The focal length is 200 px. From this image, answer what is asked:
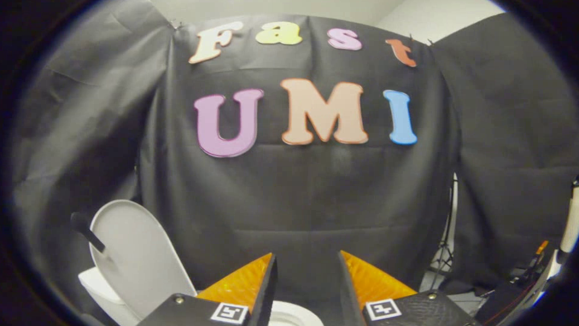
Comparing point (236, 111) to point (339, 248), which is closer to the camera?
point (339, 248)

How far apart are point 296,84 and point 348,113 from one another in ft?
0.91

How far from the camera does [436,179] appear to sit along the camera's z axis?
2.620ft

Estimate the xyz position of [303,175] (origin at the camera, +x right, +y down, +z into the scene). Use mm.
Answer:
(56, 59, 782)

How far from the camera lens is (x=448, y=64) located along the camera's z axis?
829mm

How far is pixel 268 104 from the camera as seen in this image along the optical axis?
2.708 ft

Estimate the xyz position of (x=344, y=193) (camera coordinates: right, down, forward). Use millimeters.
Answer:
(221, 140, 770)

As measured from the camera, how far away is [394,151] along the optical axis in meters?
0.81

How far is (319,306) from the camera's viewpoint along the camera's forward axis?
661 millimetres

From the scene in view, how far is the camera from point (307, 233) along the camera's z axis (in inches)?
29.19

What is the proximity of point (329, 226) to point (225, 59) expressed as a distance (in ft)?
3.50

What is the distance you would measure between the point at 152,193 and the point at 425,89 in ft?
4.98

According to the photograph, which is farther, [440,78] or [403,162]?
[440,78]

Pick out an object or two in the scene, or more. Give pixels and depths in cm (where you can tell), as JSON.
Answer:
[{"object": "tank", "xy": [99, 295]}, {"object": "tripod stand", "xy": [446, 244], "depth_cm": 78.1}]

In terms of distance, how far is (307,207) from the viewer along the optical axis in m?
0.76

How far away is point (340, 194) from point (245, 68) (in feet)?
2.68

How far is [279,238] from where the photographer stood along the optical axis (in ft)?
2.42
